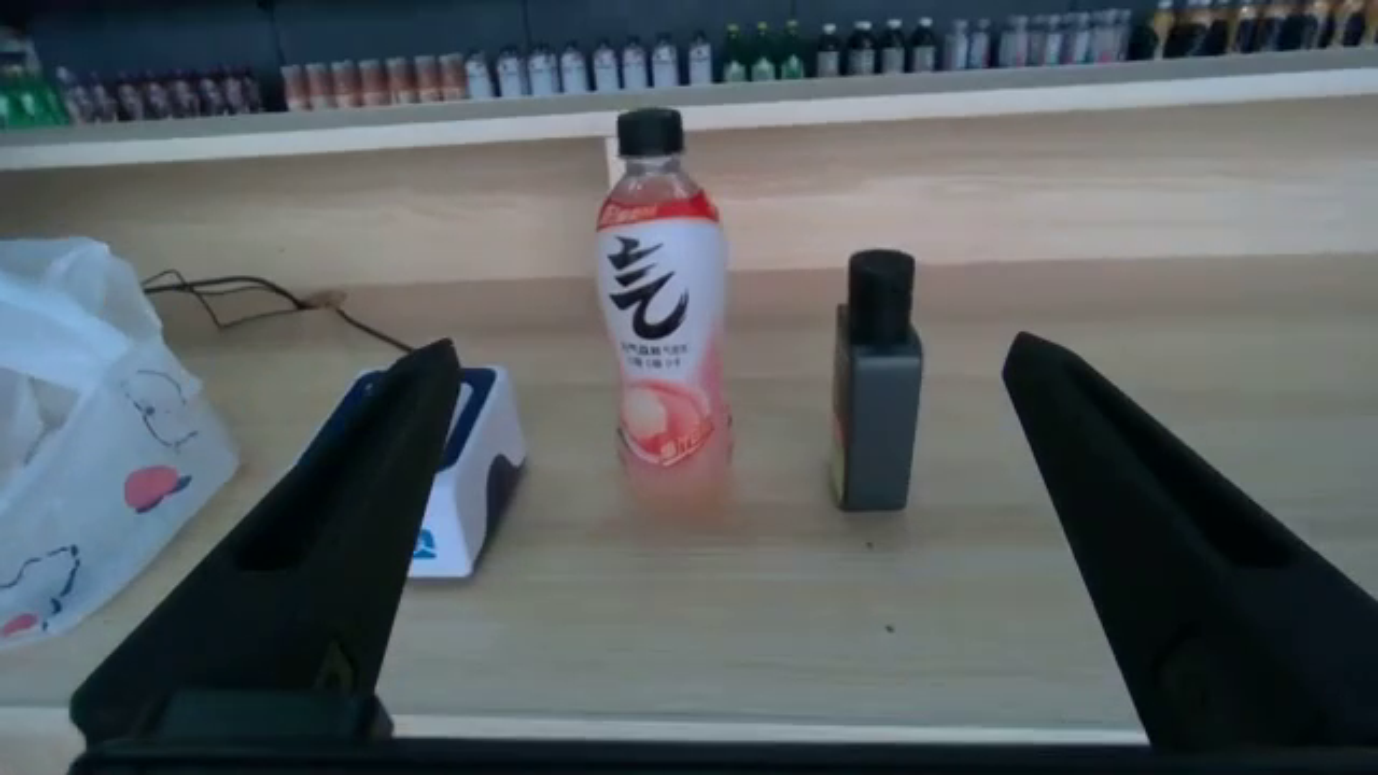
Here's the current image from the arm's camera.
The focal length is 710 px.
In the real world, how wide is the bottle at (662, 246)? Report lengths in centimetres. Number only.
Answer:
5.6
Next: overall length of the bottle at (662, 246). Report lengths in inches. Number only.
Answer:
7.9
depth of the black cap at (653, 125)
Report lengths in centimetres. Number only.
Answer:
30.4
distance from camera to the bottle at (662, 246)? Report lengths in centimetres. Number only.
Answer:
31.0
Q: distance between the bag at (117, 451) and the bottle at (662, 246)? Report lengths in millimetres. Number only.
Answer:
314
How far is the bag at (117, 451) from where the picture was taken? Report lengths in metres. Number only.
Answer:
0.372
